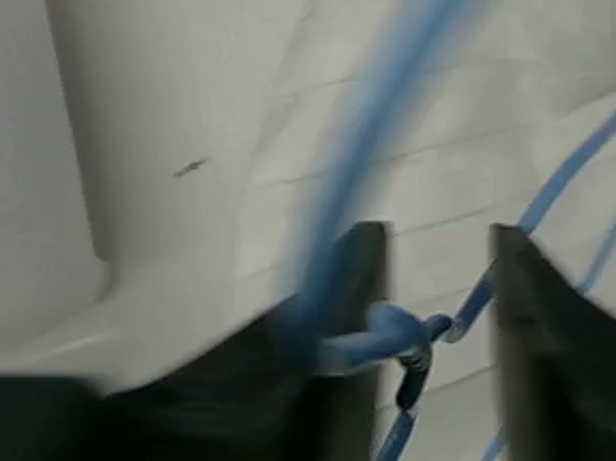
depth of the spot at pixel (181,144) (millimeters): 590
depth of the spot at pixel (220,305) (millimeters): 591
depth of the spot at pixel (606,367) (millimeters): 80
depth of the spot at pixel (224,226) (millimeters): 583
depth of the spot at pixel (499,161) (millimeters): 493
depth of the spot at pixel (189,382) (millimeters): 84
